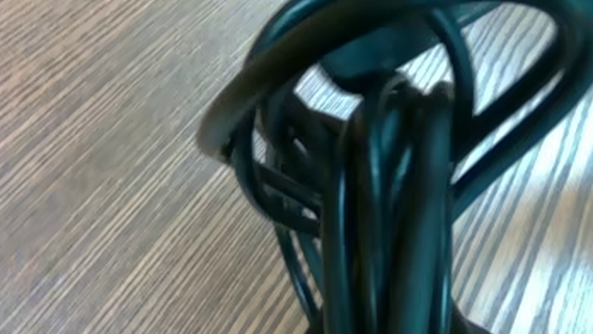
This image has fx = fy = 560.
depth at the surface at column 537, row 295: 28.4 centimetres
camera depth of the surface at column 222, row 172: 26.6 centimetres
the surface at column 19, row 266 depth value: 23.6 centimetres
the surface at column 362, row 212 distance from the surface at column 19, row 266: 19.8 centimetres
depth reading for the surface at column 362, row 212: 7.6 centimetres
